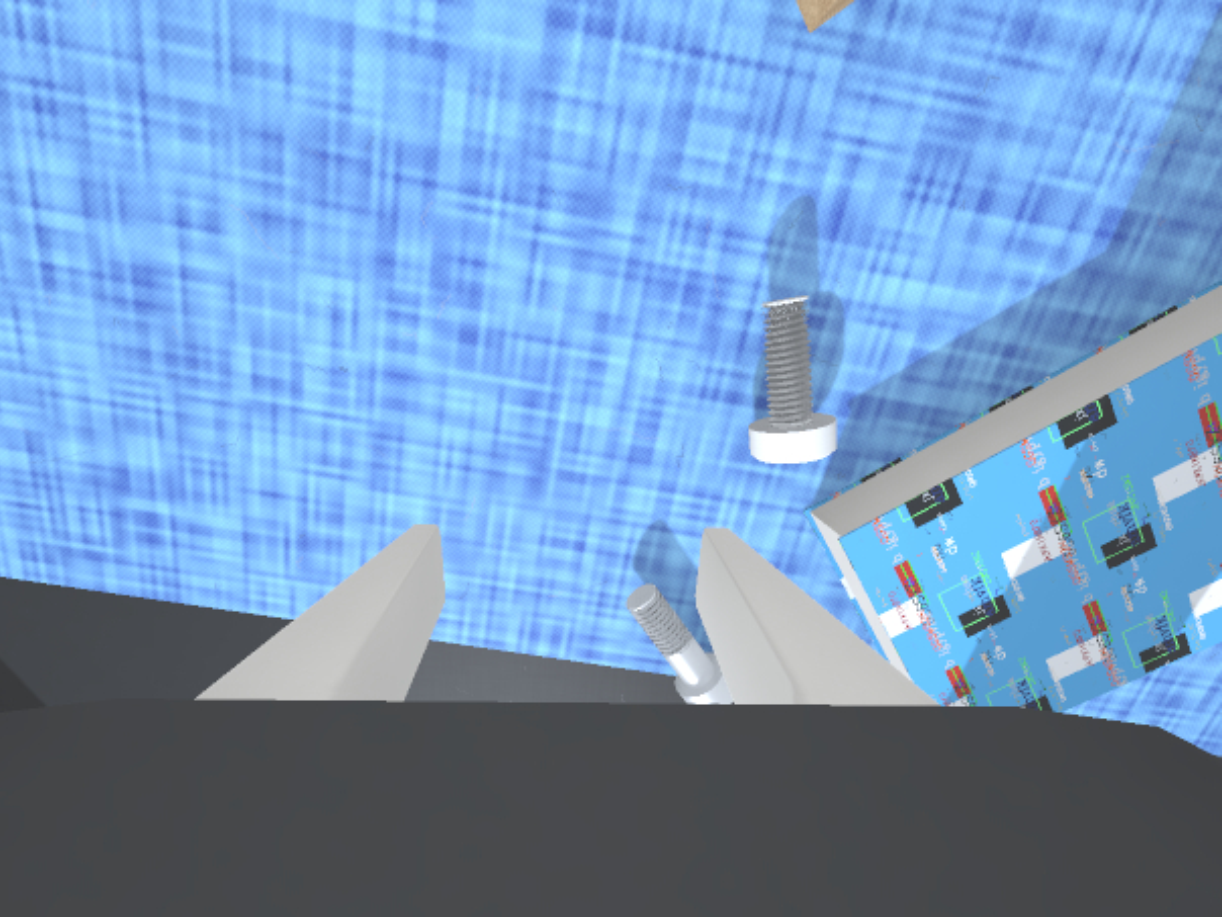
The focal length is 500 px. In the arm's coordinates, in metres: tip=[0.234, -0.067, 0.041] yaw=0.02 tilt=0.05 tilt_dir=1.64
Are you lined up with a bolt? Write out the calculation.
Bolt: at (790, 393)
Where the gripper would land: (573, 441)
Error right in the image ≈ 0.077 m
Error up in the image ≈ 0.022 m
Image right, in the arm's axes = (cos(yaw), sin(yaw)) = (cos(0.02), sin(0.02)) = (1.000, 0.020)
Image up, in the arm's axes = (-sin(yaw), cos(yaw)) = (-0.020, 1.000)
Move = error right * image right + error up * image up = 0.077 * (1.000, 0.020) + 0.022 * (-0.020, 1.000) = (0.077, 0.024) m
Target = tip + move = (0.234, -0.067) + (0.077, 0.024) = (0.311, -0.043) m
Distance to move = sqrt(0.077^2 + 0.024^2) = 0.081 m
Lined up (within 0.02 m)? 0.081 >= 0.02, so no
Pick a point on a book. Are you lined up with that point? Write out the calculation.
Book: at (1051, 527)
Where the gripper would land: (573, 441)
Error right in the image ≈ 0.176 m
Error up in the image ≈ -0.024 m
Image right, in the arm's axes = (cos(yaw), sin(yaw)) = (cos(0.02), sin(0.02)) = (1.000, 0.020)
Image up, in the arm's axes = (-sin(yaw), cos(yaw)) = (-0.020, 1.000)
Move = error right * image right + error up * image up = 0.176 * (1.000, 0.020) + (-0.024) * (-0.020, 1.000) = (0.176, -0.020) m
Target = tip + move = (0.234, -0.067) + (0.176, -0.020) = (0.410, -0.087) m
Distance to move = sqrt(0.176^2 + (-0.020)^2) = 0.177 m
Lined up (within 0.02 m)? 0.177 >= 0.02, so no
